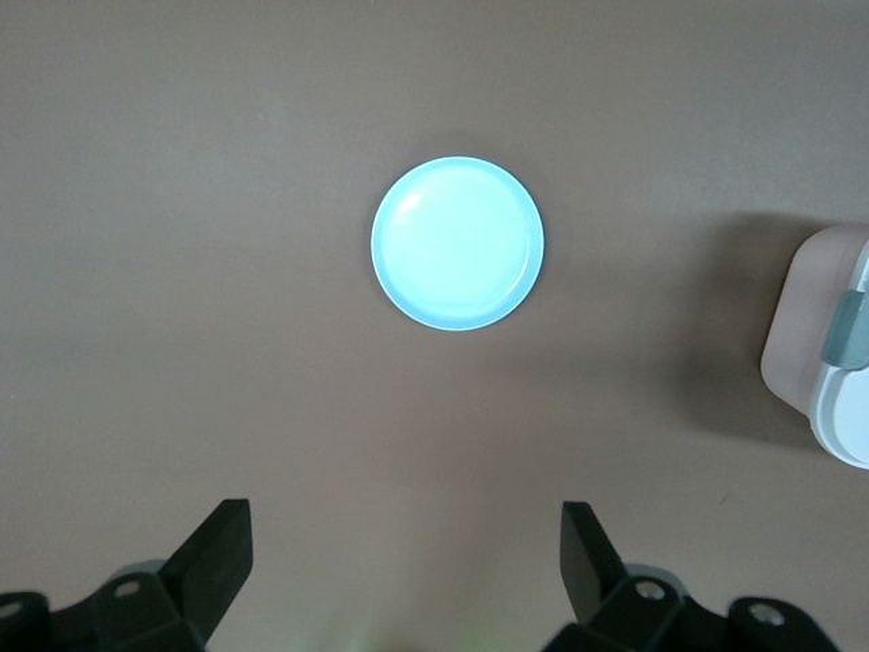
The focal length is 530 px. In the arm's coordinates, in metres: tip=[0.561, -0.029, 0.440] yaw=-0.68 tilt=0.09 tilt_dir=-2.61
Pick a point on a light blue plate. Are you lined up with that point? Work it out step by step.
Light blue plate: at (456, 234)
Going straight down, the gripper lands at: (442, 320)
Offset right in the image: about 0.018 m
Offset up in the image: about 0.094 m
Image right, in the arm's axes = (cos(yaw), sin(yaw)) = (cos(-0.68), sin(-0.68)) = (0.778, -0.629)
Image up, in the arm's axes = (-sin(yaw), cos(yaw)) = (0.629, 0.778)
Move = offset right * image right + offset up * image up = 0.018 * (0.778, -0.629) + 0.094 * (0.629, 0.778) = (0.073, 0.062) m
Target = tip + move = (0.561, -0.029) + (0.073, 0.062) = (0.634, 0.033) m
Length of the move = sqrt(0.073^2 + 0.062^2) = 0.096 m
Lined up (within 0.02 m)? 0.096 >= 0.02, so no
